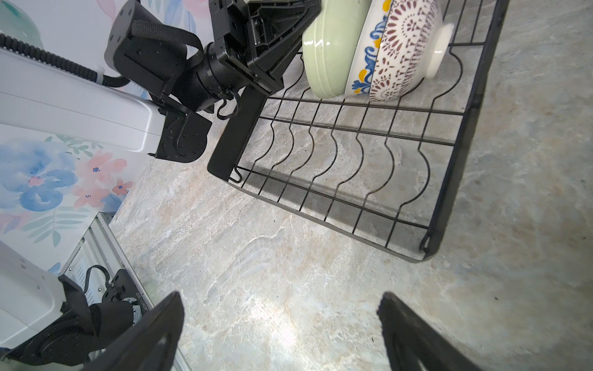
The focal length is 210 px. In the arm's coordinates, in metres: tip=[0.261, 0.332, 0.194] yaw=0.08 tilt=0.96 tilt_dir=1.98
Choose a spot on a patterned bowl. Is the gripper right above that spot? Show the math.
Patterned bowl: at (401, 54)
Spot straight below the gripper: (349, 293)
Offset right in the picture ≈ 0.093 m
Offset up in the picture ≈ 0.210 m
Picture right, in the arm's axes = (cos(yaw), sin(yaw)) = (cos(0.08), sin(0.08)) = (0.997, 0.080)
Picture up, in the arm's axes = (-sin(yaw), cos(yaw)) = (-0.080, 0.997)
Move = offset right · picture right + offset up · picture up = 0.093 · (0.997, 0.080) + 0.210 · (-0.080, 0.997) = (0.076, 0.217) m
Goal = tip + move = (0.261, 0.332) + (0.076, 0.217) = (0.337, 0.549) m
Distance to move = √(0.076² + 0.217²) = 0.230 m
Lined up (within 0.02 m)? 0.230 ≥ 0.02, so no
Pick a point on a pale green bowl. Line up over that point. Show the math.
Pale green bowl: at (327, 54)
Spot straight below the gripper: (349, 293)
Offset right in the picture ≈ 0.023 m (measured parallel to the ground, though from here the point appears left of the landing spot)
Offset up in the picture ≈ 0.220 m
Picture right, in the arm's axes = (cos(yaw), sin(yaw)) = (cos(0.08), sin(0.08)) = (0.997, 0.080)
Picture up, in the arm's axes = (-sin(yaw), cos(yaw)) = (-0.080, 0.997)
Move = offset right · picture right + offset up · picture up = 0.023 · (0.997, 0.080) + 0.220 · (-0.080, 0.997) = (0.005, 0.221) m
Goal = tip + move = (0.261, 0.332) + (0.005, 0.221) = (0.266, 0.553) m
Distance to move = √(0.005² + 0.221²) = 0.221 m
Lined up already (within 0.02 m)? 0.221 ≥ 0.02, so no
